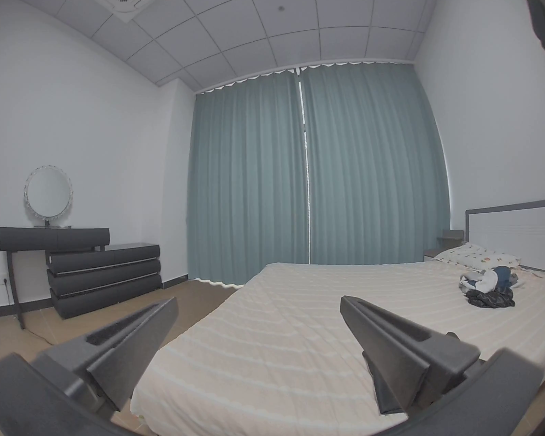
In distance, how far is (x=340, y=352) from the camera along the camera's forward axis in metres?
0.427

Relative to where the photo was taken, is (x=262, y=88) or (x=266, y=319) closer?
(x=266, y=319)

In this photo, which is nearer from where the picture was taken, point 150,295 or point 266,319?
point 266,319

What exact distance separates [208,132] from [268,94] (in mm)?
989

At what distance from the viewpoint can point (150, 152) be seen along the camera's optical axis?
1940 millimetres

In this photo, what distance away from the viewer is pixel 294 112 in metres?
1.983

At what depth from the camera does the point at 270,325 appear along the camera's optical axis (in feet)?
1.948

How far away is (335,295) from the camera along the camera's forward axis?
870mm

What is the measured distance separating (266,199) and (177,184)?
1.199m

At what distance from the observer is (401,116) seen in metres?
1.672

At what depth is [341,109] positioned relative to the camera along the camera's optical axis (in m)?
1.853

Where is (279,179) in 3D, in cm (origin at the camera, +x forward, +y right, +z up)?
(202.1, 7.8, 43.9)

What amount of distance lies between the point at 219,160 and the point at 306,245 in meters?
1.544

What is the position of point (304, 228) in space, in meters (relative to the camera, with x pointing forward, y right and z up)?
(1.945, 0.354, -0.117)

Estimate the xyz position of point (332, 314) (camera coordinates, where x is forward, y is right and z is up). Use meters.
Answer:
(0.673, 0.252, -0.399)

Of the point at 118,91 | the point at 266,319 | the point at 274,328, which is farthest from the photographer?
the point at 118,91

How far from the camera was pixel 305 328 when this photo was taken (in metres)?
0.573

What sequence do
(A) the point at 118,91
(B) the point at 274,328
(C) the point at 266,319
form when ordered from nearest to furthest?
1. (B) the point at 274,328
2. (C) the point at 266,319
3. (A) the point at 118,91

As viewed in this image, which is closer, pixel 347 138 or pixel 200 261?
pixel 347 138

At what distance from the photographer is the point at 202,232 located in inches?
88.01

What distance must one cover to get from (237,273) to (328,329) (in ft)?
5.580

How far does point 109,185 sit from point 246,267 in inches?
73.69

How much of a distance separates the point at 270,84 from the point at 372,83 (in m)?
1.344
